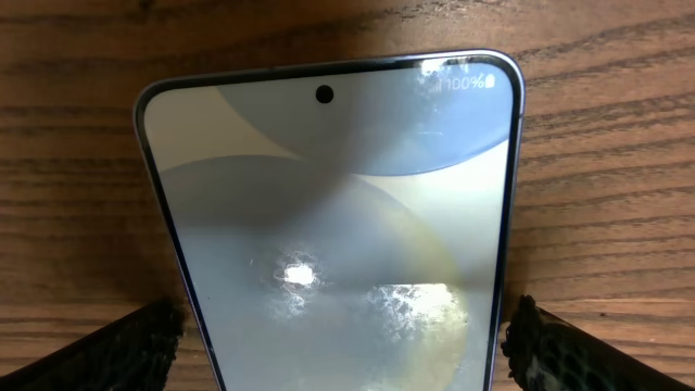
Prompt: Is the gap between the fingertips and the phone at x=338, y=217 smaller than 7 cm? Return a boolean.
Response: true

